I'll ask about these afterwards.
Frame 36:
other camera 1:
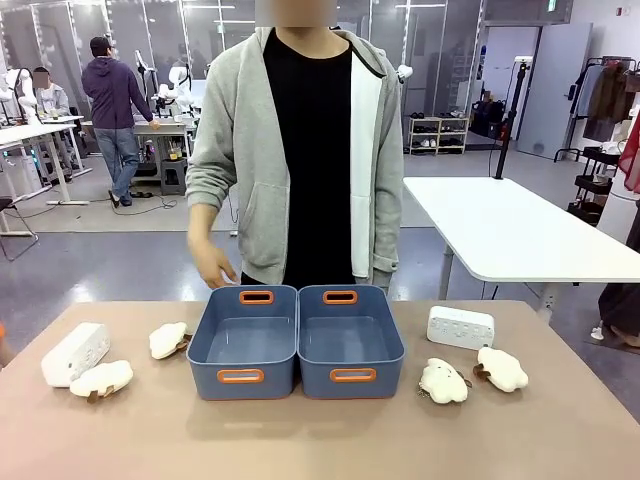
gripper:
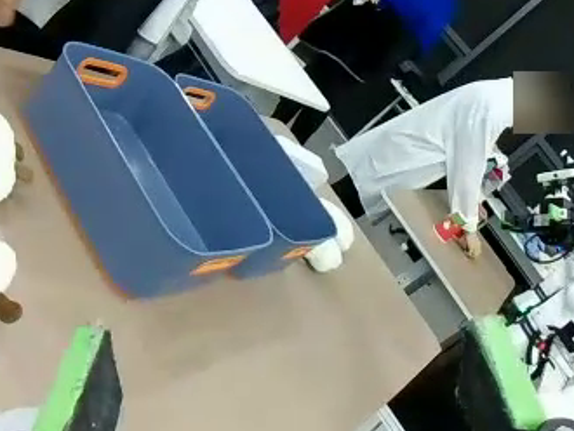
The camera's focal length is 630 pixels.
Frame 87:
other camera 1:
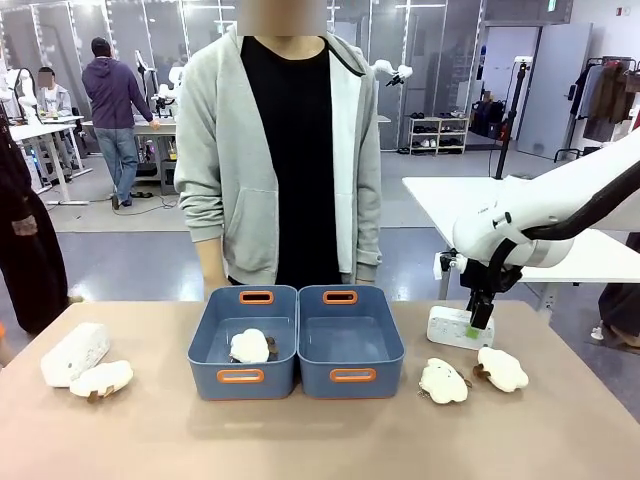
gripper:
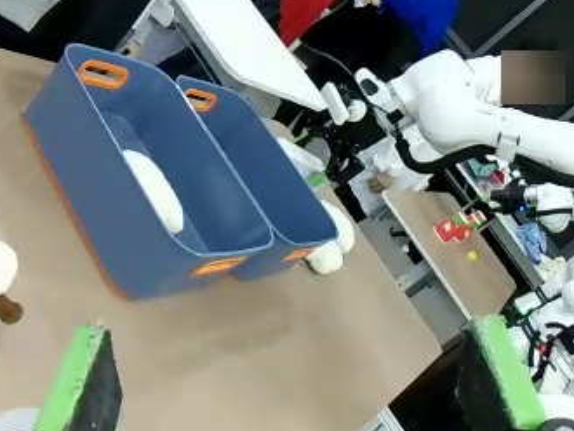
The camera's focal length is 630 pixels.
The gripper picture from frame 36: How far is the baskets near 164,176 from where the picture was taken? The baskets near 164,176 sits about 0.800 meters away.
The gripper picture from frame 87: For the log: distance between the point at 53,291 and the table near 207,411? Somewhere around 0.186 meters.
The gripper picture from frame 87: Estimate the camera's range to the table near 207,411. I'd estimate 0.586 meters.
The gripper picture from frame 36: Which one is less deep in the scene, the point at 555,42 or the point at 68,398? Looks like the point at 68,398.
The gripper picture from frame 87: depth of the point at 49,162 The point at 49,162 sits about 0.630 meters away.
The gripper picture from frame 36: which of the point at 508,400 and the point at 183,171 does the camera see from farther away The farther one is the point at 183,171.
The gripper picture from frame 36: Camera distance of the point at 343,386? 0.802 meters from the camera.
